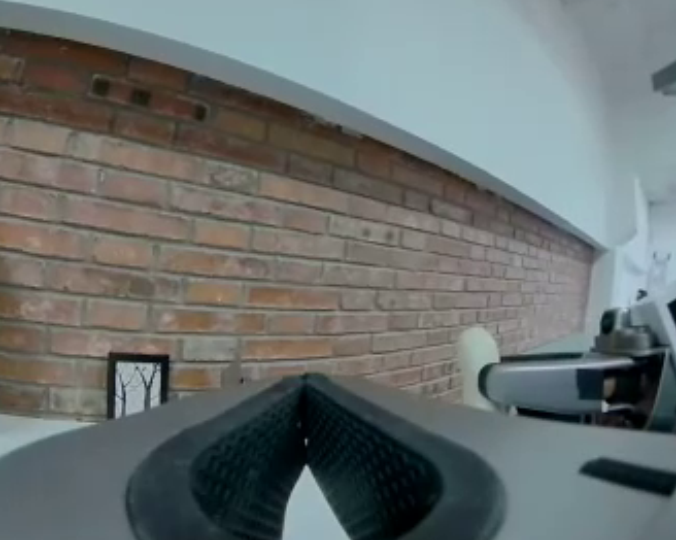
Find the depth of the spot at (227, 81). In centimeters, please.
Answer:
48.3 centimeters.
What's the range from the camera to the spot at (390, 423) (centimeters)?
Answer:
8.0 centimeters.
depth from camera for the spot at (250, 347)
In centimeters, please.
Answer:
63.6 centimeters.
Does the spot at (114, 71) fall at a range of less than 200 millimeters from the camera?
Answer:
No.
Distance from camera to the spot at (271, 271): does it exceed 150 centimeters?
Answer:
No.
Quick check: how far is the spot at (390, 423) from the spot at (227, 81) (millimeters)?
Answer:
597 millimeters.
